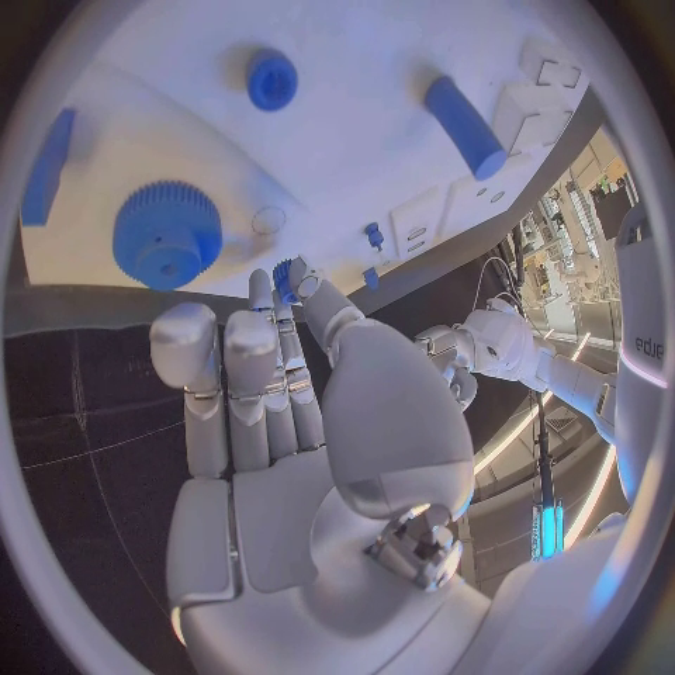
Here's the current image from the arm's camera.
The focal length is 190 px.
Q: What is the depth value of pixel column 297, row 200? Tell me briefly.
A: 10.5 centimeters, roughly.
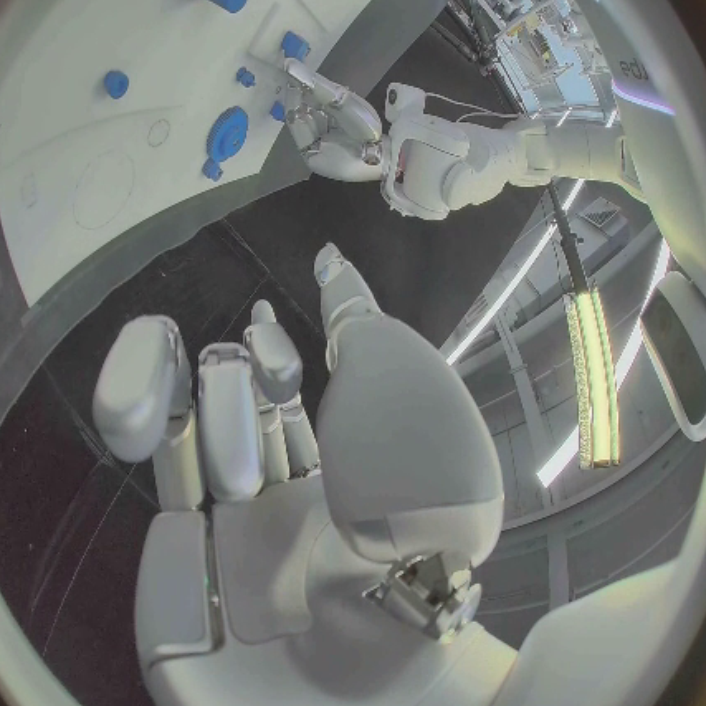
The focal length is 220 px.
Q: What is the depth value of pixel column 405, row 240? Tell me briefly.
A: 104.2 centimeters, roughly.
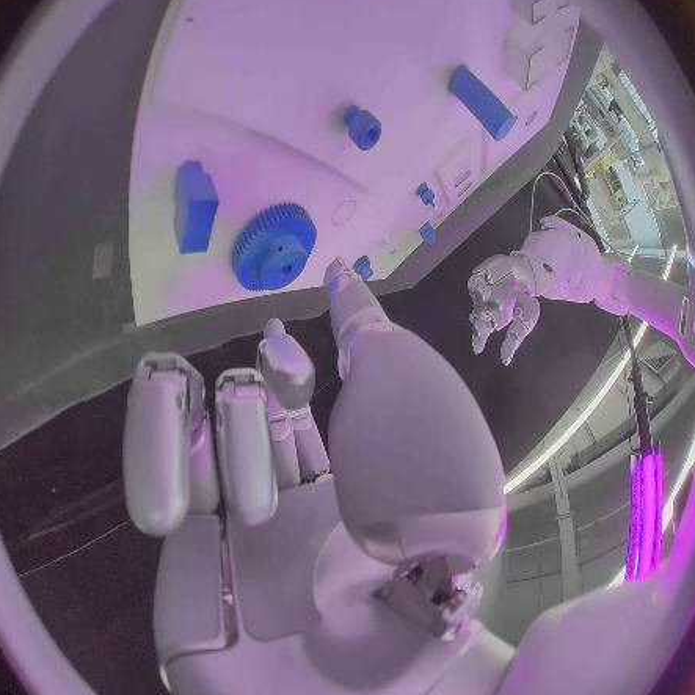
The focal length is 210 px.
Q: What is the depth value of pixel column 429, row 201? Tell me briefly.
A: 19.6 centimeters, roughly.
